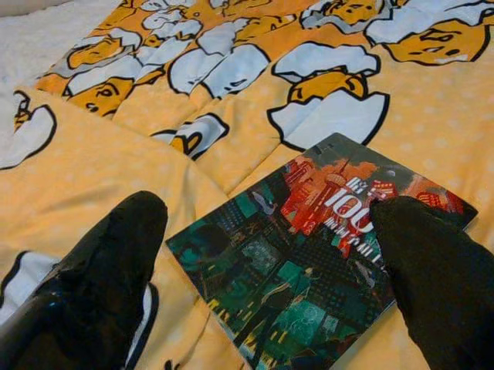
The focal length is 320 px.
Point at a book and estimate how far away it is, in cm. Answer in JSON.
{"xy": [283, 261], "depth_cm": 22.9}
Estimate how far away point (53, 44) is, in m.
0.755
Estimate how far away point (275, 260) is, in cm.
23.0
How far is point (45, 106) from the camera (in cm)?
43.3
